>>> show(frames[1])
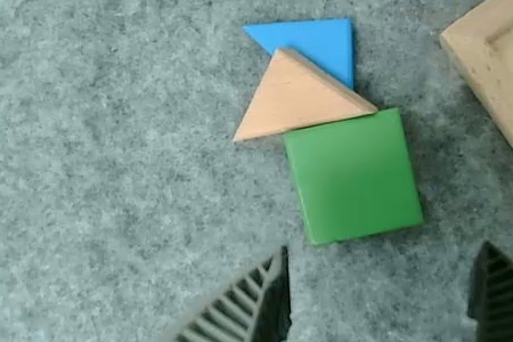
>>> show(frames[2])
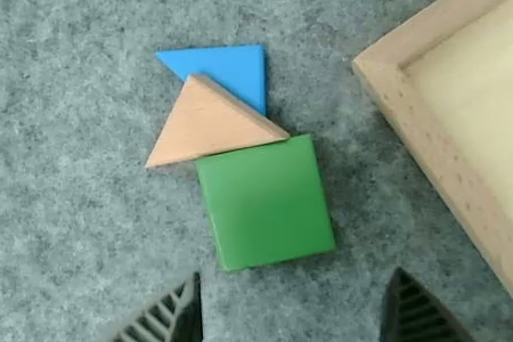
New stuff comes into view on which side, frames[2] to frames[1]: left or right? left
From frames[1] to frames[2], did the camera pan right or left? right
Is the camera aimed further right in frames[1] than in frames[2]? no
